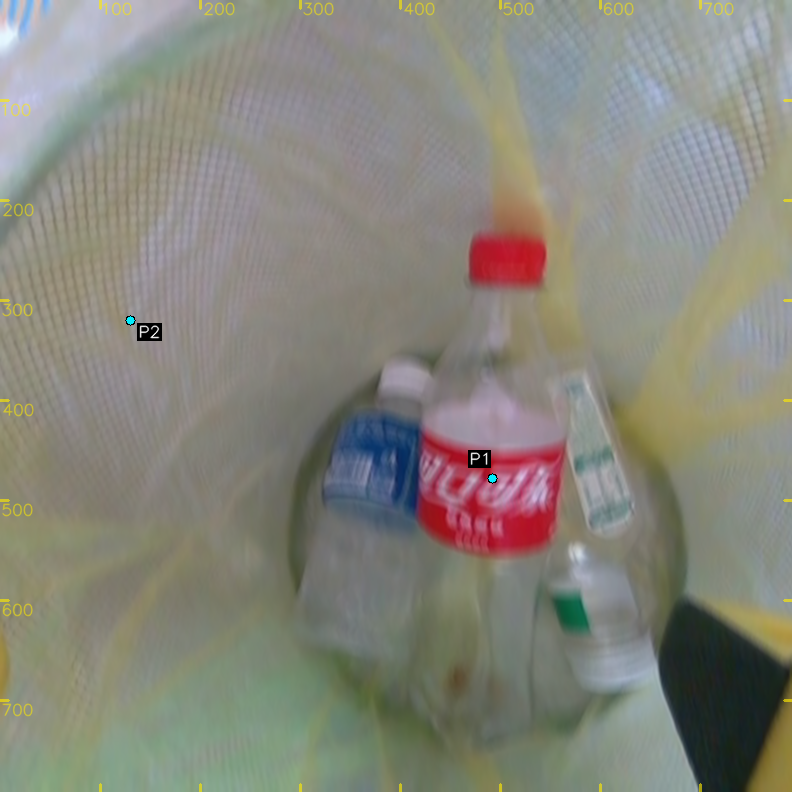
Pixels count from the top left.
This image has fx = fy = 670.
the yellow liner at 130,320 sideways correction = Left: 6 cm
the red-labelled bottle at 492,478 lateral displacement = Right: 7 cm
